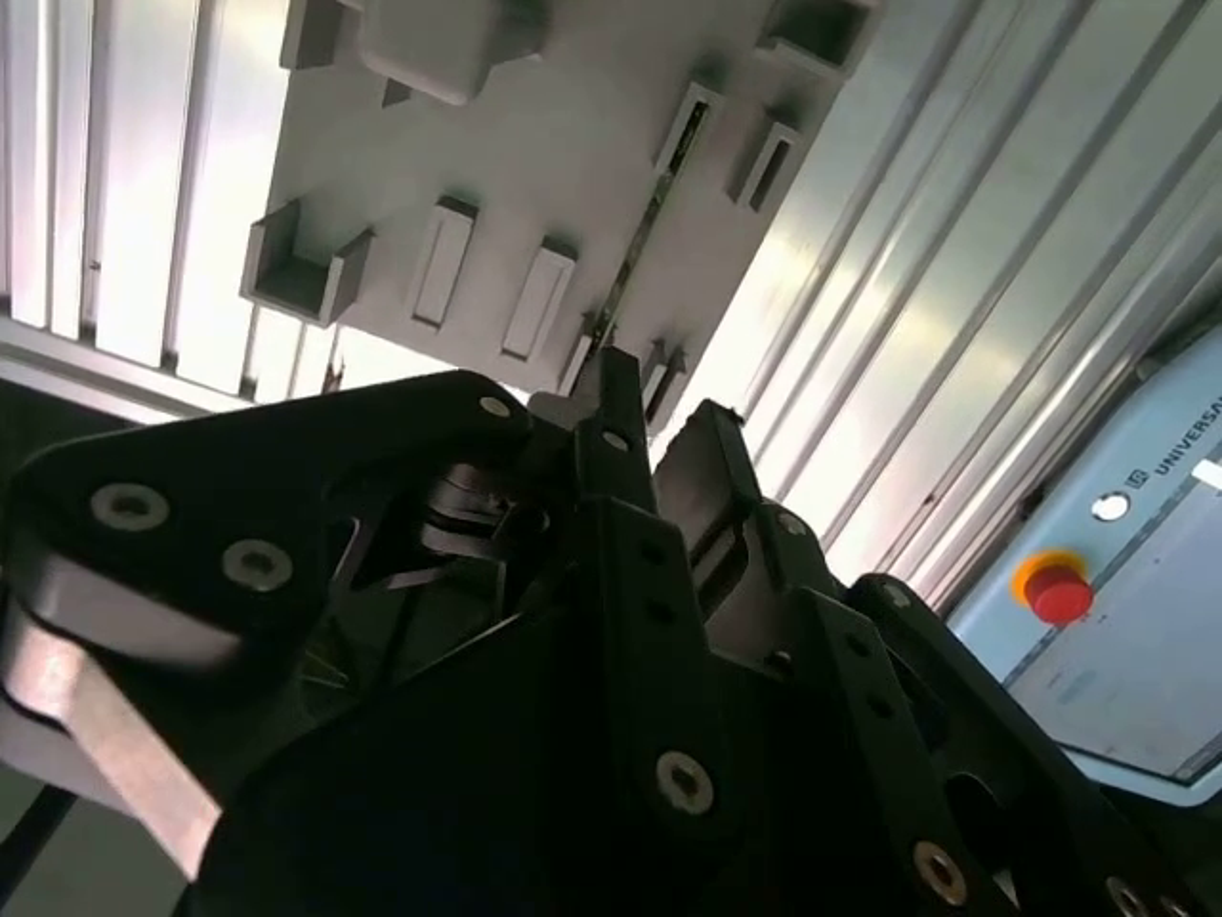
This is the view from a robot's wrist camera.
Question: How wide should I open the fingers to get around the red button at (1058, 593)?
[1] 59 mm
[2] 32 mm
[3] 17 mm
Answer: 2

